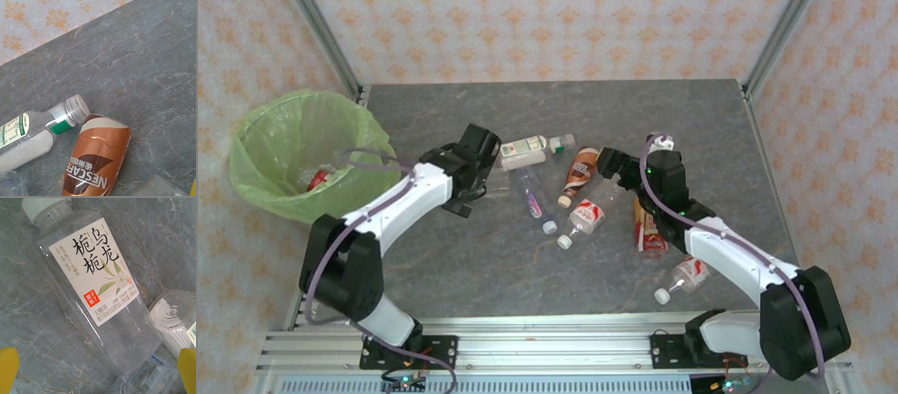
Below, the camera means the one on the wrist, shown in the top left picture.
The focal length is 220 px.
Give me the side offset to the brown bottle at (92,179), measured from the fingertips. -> right: 1.2 centimeters
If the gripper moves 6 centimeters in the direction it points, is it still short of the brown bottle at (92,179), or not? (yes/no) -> yes
